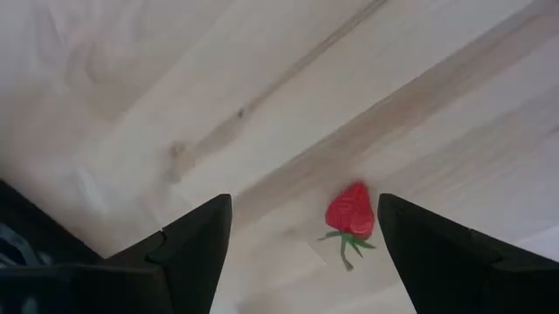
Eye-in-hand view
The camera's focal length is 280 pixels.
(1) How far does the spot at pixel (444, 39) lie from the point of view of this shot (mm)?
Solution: The spot at pixel (444, 39) sits about 146 mm away.
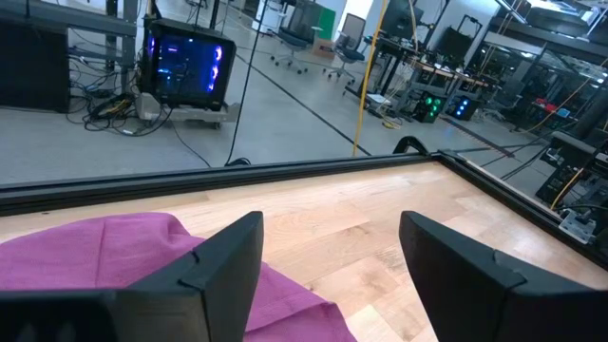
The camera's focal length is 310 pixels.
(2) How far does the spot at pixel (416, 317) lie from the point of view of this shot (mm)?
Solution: The spot at pixel (416, 317) sits about 312 mm away.
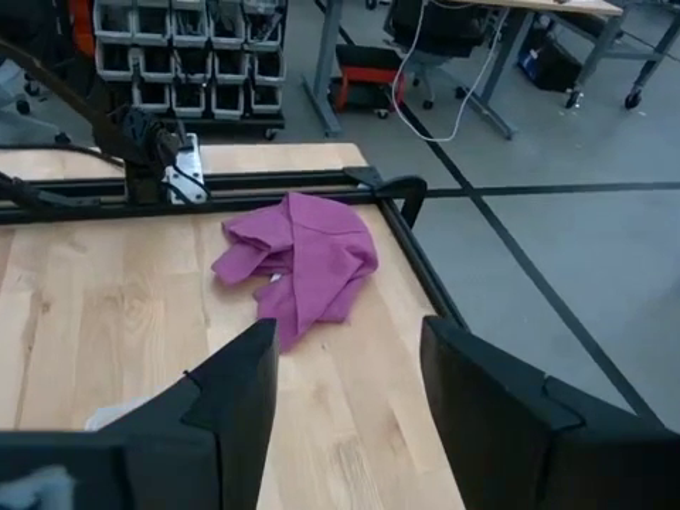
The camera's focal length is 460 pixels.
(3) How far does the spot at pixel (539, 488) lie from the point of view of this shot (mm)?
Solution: The spot at pixel (539, 488) sits about 62 mm away.
